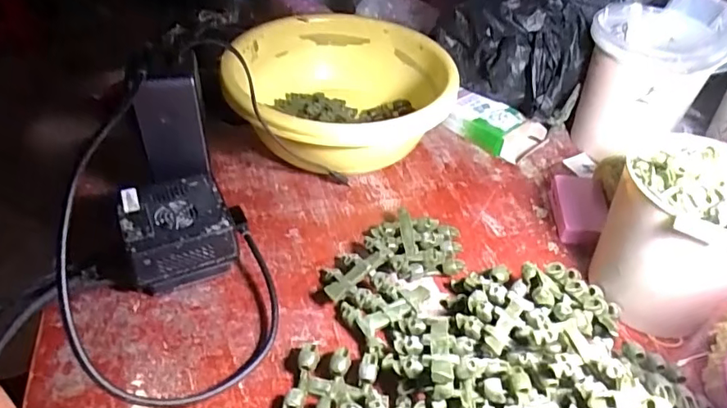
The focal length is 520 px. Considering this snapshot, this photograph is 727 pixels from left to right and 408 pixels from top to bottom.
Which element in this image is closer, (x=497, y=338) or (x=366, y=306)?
(x=497, y=338)

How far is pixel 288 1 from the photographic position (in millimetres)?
753

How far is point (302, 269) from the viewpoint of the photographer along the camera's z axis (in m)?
0.428

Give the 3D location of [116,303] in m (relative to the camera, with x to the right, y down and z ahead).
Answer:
(-0.181, 0.073, 0.395)

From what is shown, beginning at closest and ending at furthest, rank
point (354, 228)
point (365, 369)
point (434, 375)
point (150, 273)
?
point (434, 375) → point (365, 369) → point (150, 273) → point (354, 228)

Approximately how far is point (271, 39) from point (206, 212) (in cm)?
25.4

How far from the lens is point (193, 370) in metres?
0.359

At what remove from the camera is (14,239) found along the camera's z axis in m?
1.850

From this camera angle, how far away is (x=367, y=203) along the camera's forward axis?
0.494 meters

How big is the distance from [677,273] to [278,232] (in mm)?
311

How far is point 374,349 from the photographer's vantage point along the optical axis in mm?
361

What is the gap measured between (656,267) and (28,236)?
1999mm

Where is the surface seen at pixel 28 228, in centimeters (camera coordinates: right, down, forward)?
(-113.7, 8.4, 183.9)

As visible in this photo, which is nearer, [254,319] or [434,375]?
[434,375]

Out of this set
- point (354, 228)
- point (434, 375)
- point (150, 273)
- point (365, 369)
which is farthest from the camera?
point (354, 228)

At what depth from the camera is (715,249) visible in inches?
12.68

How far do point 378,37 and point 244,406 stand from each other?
0.414 meters

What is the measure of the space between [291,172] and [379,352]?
0.719ft

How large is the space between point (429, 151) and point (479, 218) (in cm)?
11.0

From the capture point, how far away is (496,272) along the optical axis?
39.2cm

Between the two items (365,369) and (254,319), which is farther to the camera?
(254,319)

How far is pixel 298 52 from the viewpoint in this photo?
576 mm

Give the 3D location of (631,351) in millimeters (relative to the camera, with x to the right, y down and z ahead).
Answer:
(185, 101, 350)
